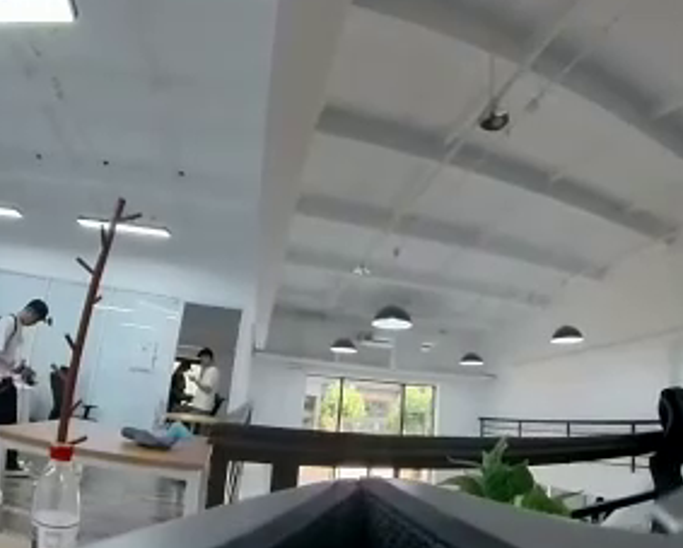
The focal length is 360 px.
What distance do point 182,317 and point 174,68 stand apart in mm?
3691

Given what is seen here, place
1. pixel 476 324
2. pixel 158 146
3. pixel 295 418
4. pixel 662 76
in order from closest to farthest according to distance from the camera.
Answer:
pixel 662 76
pixel 158 146
pixel 295 418
pixel 476 324

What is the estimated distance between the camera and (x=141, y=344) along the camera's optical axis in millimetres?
5159

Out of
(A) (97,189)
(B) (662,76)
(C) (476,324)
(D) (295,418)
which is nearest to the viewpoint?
(B) (662,76)

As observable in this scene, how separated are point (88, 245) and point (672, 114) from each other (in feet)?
25.442

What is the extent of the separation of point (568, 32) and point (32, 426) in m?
4.318

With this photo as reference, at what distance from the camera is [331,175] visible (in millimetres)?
4511

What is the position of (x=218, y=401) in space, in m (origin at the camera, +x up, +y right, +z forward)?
(-1.950, -1.917, 5.283)

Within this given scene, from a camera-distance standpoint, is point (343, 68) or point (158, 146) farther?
point (158, 146)

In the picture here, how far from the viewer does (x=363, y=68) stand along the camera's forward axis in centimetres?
303.0

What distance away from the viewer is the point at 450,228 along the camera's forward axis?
5.391 metres

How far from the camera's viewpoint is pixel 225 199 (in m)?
5.227

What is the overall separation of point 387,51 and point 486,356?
636.6 centimetres

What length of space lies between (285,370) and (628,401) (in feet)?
20.433

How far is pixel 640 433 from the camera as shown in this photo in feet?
3.202

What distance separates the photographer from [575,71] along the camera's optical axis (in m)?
2.552

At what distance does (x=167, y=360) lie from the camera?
5207 millimetres

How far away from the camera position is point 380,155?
4.066 metres

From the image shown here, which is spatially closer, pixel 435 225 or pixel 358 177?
pixel 358 177

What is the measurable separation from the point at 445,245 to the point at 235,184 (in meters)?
3.169

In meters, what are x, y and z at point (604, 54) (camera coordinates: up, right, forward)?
(1.823, 2.074, 2.327)

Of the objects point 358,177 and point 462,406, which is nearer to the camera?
point 358,177

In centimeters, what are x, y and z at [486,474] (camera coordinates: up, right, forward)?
(-32.7, 23.7, 51.9)
